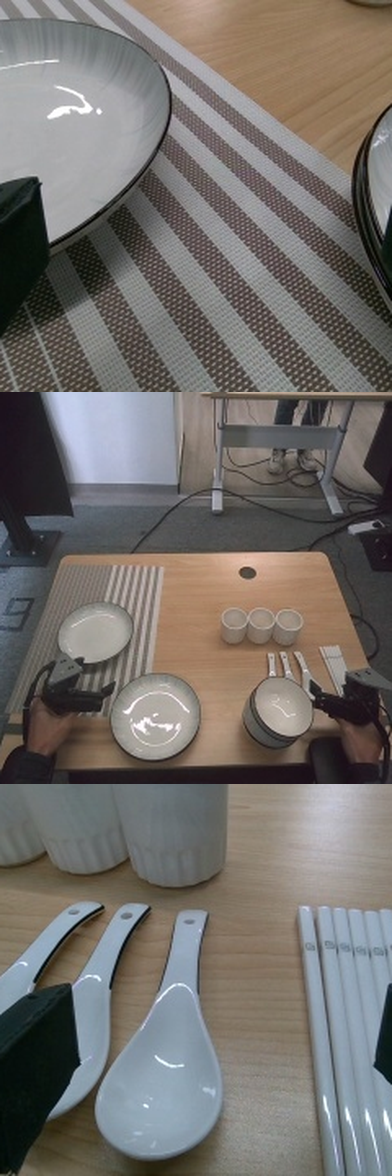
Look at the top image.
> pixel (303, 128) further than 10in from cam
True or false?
False
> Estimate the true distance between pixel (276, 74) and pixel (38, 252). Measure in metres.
0.205m
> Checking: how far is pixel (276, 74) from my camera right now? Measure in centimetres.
24.1cm
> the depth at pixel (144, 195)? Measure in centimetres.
17.6cm
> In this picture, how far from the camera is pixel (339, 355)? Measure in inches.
5.2in
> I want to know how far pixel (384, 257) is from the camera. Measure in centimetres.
9.7cm
